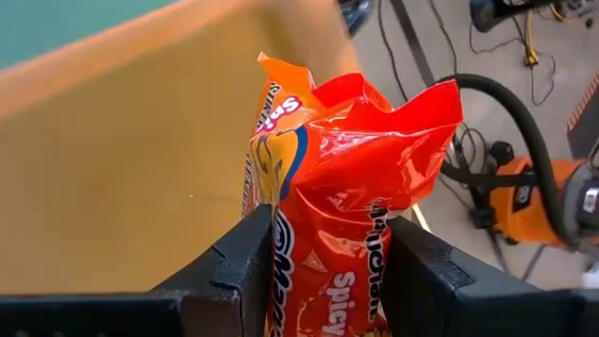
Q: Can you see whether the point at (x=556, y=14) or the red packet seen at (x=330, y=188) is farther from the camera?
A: The point at (x=556, y=14).
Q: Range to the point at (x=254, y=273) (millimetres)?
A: 71 mm.
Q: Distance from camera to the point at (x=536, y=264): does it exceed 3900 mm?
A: No.
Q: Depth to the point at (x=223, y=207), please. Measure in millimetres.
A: 238 mm.
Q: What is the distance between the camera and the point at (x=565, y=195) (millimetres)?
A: 1655 mm.
